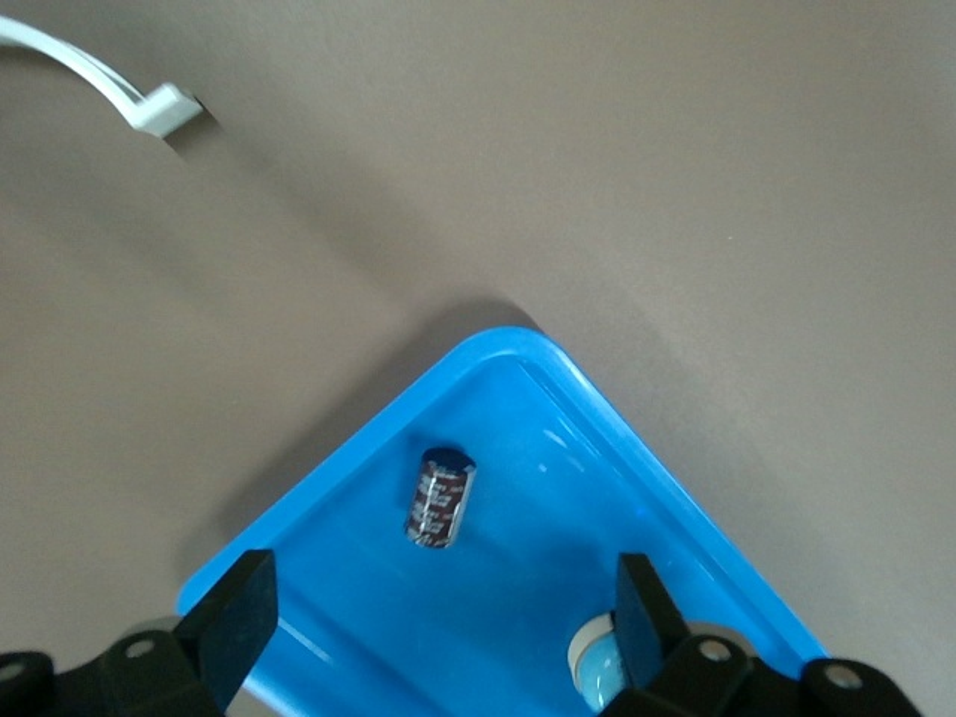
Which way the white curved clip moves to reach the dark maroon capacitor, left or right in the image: right.
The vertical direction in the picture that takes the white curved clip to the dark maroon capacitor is down.
